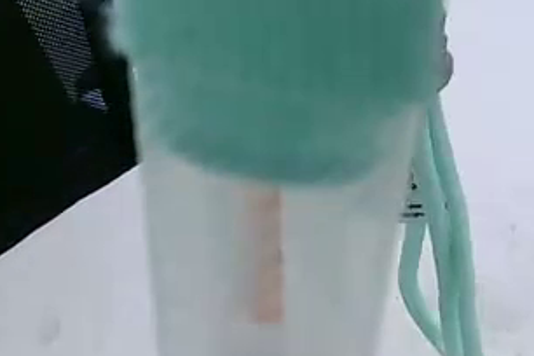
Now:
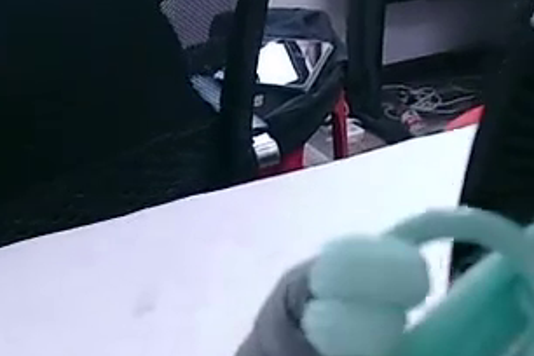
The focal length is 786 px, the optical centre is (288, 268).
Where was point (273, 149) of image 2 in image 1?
hidden
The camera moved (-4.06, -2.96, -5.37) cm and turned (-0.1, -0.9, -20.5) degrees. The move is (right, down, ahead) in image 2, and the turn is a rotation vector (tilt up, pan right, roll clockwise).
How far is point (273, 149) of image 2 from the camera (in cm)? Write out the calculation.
In image 1: hidden, so can't triangulate
Depth by eye ≈ 94.1 cm
